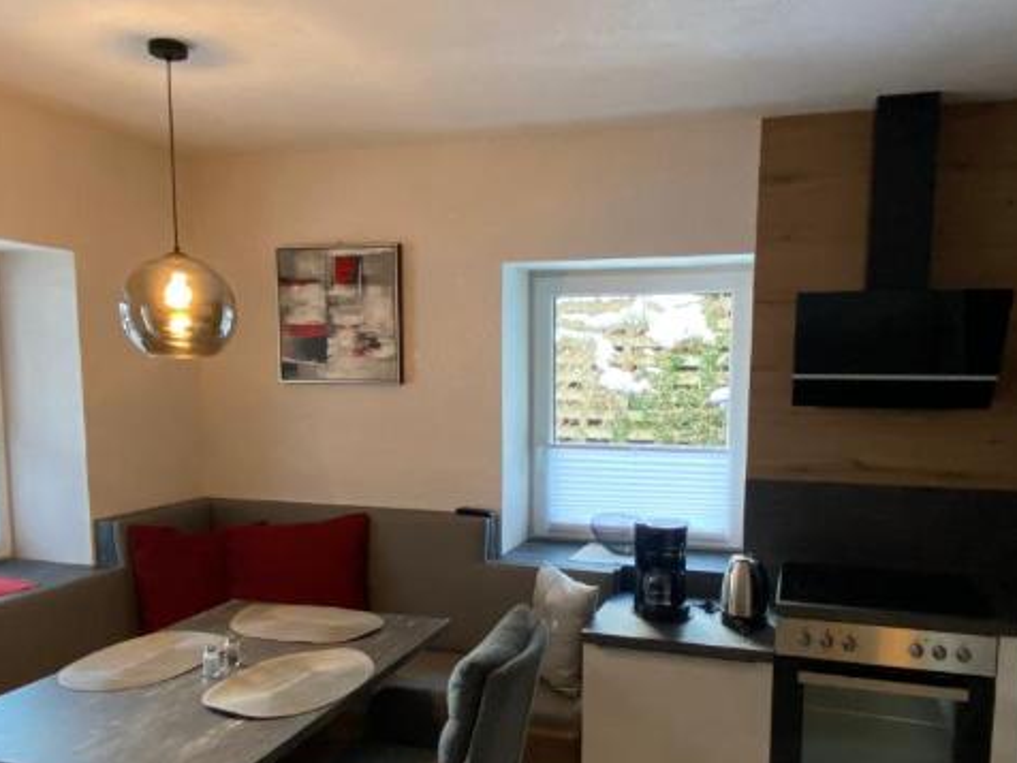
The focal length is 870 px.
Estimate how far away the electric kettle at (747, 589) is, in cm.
276.0
